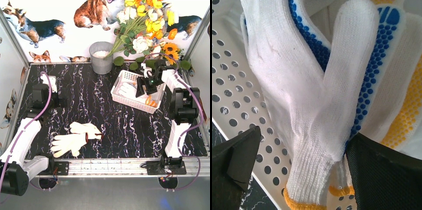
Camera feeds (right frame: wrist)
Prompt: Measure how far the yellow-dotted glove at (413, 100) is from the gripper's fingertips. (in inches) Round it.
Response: The yellow-dotted glove at (413, 100) is 4 inches away.

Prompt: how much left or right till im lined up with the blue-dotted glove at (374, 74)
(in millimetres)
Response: Best guess: 44 millimetres to the right.

